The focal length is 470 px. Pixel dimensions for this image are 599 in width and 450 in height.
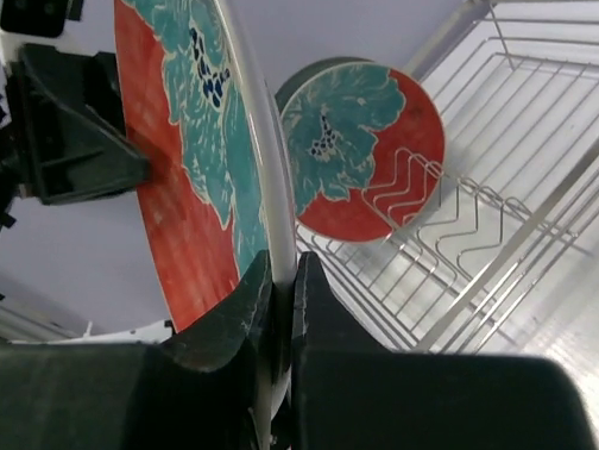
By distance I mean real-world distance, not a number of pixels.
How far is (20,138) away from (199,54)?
169 millimetres

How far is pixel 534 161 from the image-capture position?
0.525m

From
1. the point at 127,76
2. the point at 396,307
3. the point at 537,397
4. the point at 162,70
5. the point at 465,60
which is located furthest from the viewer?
the point at 465,60

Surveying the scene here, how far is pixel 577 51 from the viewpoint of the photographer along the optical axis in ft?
1.867

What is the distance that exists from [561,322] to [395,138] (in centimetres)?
26.9

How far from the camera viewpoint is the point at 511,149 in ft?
1.824

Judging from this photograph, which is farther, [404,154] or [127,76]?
[404,154]

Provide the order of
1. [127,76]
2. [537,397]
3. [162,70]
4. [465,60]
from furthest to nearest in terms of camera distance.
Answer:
[465,60], [127,76], [162,70], [537,397]

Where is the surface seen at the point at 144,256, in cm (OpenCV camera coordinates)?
(-26.7, 5.4, 81.1)

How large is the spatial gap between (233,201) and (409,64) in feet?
2.259

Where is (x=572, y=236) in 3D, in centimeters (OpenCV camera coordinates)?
(26.6, 1.1, 44.8)

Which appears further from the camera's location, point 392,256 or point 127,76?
point 392,256

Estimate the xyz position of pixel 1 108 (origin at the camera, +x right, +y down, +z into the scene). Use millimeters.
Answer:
(-222, -87, 345)

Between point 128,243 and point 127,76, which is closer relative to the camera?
point 127,76

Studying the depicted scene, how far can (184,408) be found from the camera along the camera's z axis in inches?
1.82

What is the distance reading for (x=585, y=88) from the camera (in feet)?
1.740

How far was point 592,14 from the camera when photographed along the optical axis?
0.585 meters

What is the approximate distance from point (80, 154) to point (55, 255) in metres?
0.556

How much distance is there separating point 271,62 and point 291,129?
229 mm

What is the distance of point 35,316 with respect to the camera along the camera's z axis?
79.2 cm

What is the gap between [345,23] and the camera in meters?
0.730

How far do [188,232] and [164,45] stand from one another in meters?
0.094

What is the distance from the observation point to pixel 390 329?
53.9 cm
